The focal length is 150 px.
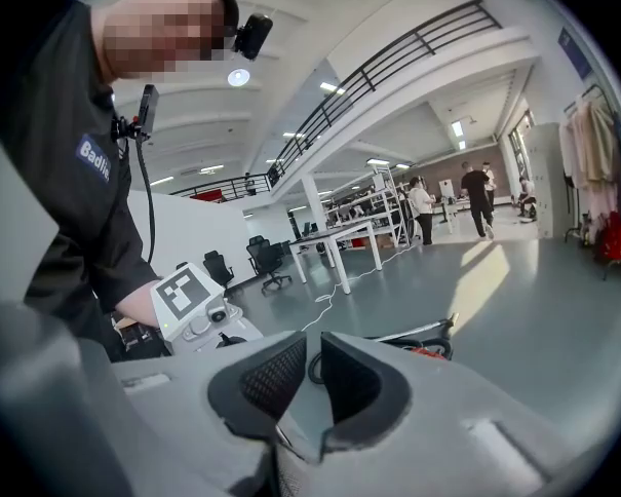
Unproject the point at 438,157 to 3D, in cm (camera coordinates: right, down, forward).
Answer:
(521.0, -376.9, 474.9)

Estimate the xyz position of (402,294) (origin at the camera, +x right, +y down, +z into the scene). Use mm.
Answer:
(895, 439, 1336)

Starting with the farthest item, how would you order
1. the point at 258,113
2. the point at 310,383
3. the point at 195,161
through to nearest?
1. the point at 195,161
2. the point at 258,113
3. the point at 310,383

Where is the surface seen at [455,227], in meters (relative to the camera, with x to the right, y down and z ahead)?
(4.089, -0.630, 3.428)

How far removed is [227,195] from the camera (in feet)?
17.302

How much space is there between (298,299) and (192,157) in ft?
24.639

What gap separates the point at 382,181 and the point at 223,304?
3.036 m

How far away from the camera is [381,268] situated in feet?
6.818

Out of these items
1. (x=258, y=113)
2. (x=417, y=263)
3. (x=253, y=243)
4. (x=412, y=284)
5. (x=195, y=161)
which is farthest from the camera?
(x=195, y=161)

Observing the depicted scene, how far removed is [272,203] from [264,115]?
326.4cm

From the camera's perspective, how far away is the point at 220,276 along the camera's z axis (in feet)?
10.672

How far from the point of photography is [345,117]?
94.60 inches

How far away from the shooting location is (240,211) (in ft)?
13.251

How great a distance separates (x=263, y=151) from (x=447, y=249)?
7859 mm

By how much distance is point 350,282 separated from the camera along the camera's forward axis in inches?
79.45

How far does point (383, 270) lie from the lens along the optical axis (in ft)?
6.613

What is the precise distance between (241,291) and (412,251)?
3605 mm

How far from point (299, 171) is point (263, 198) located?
214.9cm

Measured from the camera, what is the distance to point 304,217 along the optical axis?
755.5 centimetres

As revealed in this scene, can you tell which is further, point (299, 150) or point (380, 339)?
point (299, 150)

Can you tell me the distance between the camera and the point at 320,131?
3294mm

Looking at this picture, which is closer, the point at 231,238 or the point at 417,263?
the point at 417,263

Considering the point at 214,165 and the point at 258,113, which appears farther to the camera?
the point at 214,165
